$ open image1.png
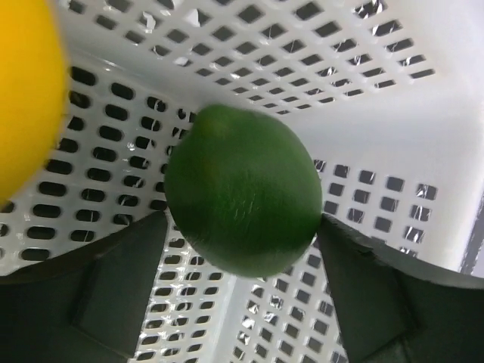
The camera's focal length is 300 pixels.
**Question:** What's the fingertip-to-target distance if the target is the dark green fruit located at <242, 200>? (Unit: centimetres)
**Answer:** 4.6 centimetres

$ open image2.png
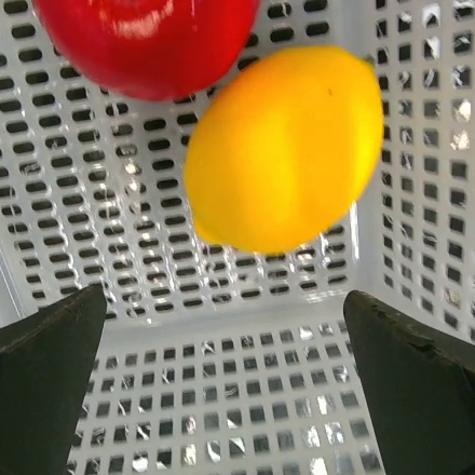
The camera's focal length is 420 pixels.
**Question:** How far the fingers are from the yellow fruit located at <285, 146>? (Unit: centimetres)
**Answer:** 5.7 centimetres

